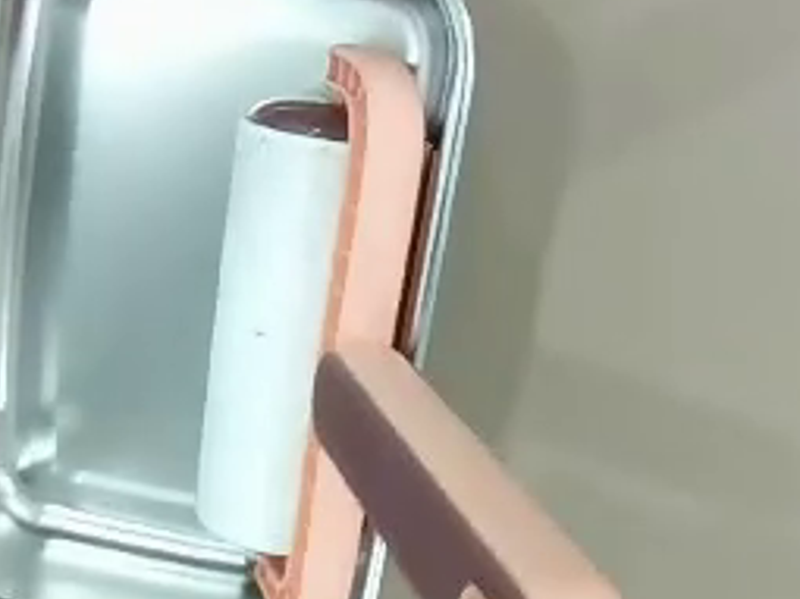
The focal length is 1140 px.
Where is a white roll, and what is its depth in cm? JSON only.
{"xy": [290, 180], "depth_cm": 24.1}
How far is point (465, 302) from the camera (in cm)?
29.5
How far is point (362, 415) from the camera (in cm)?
21.1
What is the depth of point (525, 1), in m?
0.268
